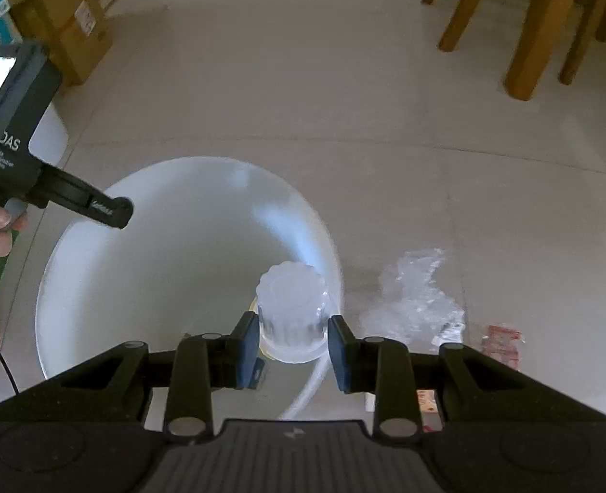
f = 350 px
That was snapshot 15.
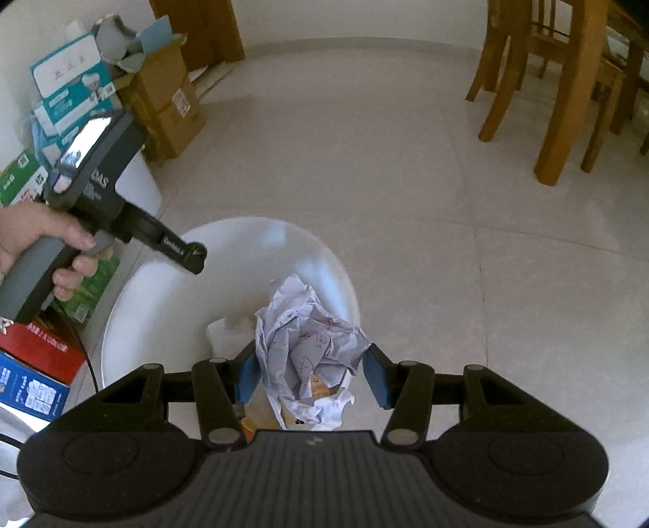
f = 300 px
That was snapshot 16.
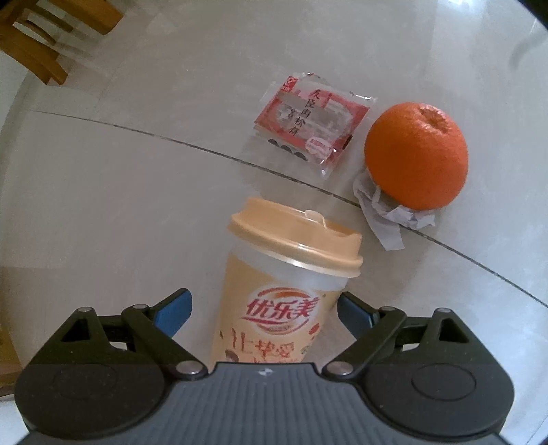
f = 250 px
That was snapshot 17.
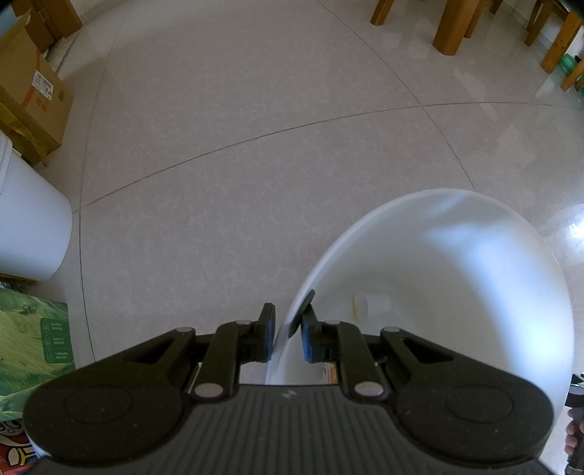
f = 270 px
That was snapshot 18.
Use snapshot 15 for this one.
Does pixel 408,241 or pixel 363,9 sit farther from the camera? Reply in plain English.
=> The farther one is pixel 363,9.
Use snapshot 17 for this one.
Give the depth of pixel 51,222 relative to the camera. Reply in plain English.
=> It's about 30.3 cm away.
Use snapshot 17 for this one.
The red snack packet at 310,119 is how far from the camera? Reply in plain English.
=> 18.3 cm or so.
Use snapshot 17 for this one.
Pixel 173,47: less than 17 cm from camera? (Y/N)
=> N
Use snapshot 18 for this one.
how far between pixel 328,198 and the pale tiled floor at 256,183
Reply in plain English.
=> The distance is about 10.7 cm.
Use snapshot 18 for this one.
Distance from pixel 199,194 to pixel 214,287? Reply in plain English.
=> 13.9 cm or so.
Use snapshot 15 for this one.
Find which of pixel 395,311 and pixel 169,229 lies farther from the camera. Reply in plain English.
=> My answer is pixel 395,311.
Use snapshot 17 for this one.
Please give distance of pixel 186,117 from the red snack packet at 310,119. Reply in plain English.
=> 12.4 cm or so.
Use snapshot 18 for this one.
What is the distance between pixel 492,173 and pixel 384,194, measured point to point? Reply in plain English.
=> Just about 26.8 cm.
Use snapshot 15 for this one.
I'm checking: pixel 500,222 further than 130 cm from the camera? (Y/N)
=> N
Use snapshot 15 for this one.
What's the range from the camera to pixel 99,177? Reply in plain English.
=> The depth is 57.7 cm.
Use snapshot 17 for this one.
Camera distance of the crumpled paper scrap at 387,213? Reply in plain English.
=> That's 15.1 cm.
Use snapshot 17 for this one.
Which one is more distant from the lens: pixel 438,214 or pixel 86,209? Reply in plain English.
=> Pixel 86,209 is deeper.
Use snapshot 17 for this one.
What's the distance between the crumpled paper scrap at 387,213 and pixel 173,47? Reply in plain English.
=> Around 32.3 cm.
